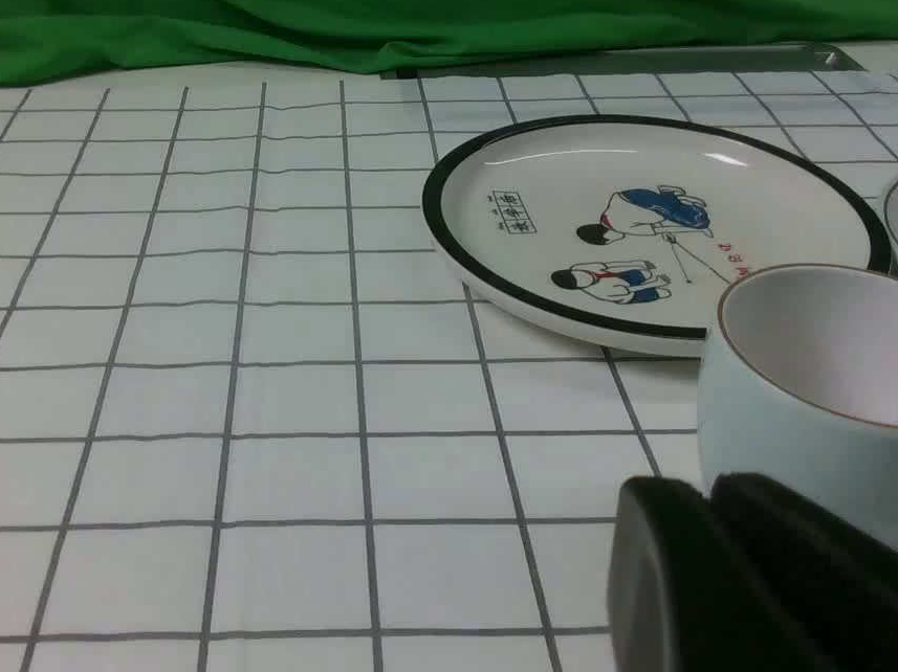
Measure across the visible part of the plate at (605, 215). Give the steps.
Real span ≈ 18.6 cm
Edges: (422, 203), (887, 269)
Span in the image = √((887 - 422)² + (269 - 203)²) = 470 px
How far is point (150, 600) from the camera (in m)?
0.273
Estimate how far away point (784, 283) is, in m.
0.268
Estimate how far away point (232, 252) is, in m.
0.424
